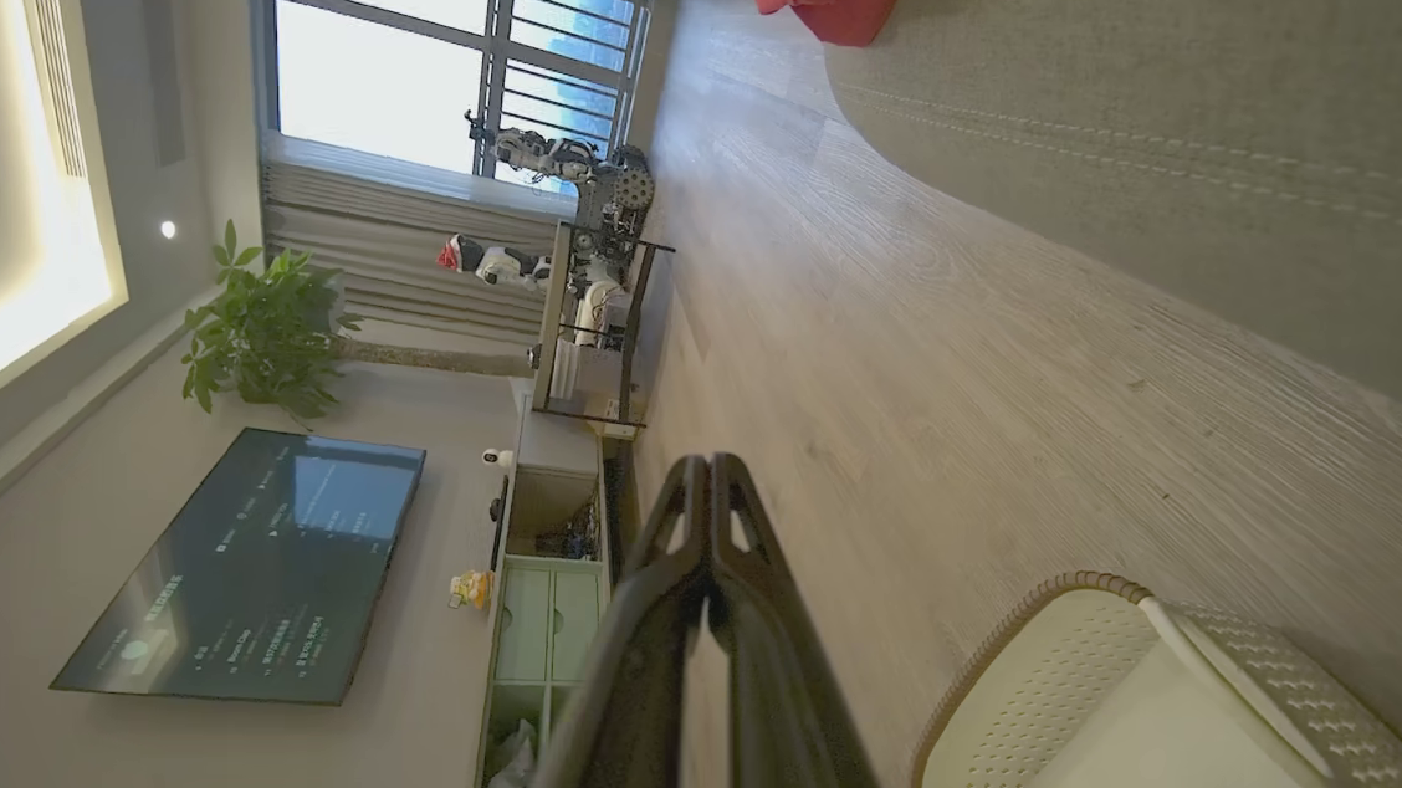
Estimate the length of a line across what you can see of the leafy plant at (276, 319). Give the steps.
Real span ≈ 81.2 cm
Edges: (243, 400), (304, 254)
Span in pixels = √((304 - 243)² + (400 - 254)²) = 158 px
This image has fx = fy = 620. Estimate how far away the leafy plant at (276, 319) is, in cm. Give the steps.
Distance from the camera = focal length × real span / span in pixels = 620 × 81.2 / 158 = 318.6 cm
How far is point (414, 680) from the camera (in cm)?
200.7
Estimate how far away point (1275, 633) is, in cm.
38.5
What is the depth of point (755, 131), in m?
1.66
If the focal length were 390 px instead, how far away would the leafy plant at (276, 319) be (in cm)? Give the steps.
Distance from the camera = focal length × real span / span in pixels = 390 × 81.2 / 158 = 200.4 cm
